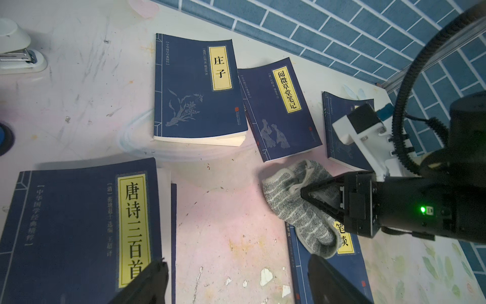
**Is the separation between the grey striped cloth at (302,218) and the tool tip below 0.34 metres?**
yep

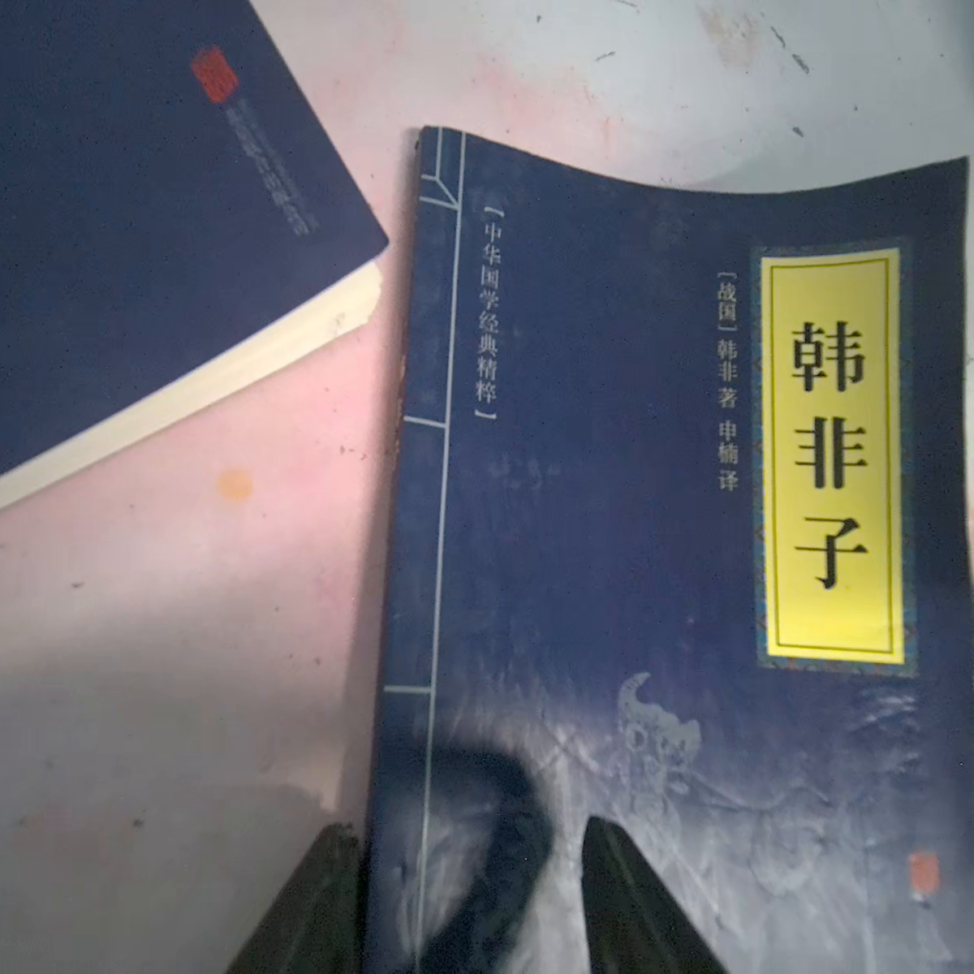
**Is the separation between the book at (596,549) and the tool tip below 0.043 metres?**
nope

